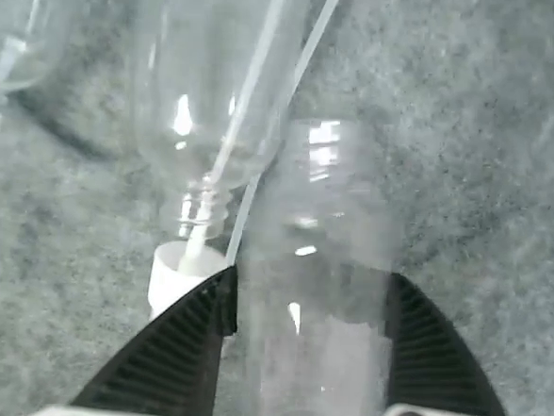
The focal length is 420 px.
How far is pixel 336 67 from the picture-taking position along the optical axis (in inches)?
5.58

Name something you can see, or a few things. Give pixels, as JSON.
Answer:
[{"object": "clear bottle", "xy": [317, 367]}]

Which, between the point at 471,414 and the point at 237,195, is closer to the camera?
the point at 471,414

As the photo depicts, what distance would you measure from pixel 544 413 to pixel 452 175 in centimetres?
11.3

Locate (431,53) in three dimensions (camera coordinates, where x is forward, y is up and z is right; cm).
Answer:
(14.2, 5.2, 5.2)

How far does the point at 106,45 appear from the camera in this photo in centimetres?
13.7

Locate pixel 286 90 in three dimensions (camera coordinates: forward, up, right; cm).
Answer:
(14.3, 3.9, 0.3)

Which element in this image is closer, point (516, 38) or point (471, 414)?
point (471, 414)

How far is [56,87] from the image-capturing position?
0.139m

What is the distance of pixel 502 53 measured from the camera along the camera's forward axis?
143 mm

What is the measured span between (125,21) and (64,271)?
87 mm

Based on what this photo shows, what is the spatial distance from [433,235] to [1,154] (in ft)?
0.497

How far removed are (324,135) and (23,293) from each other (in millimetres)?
121

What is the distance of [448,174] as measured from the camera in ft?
0.496

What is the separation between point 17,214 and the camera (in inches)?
5.80

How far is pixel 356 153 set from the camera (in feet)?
0.487

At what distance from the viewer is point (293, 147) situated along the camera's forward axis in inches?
5.79
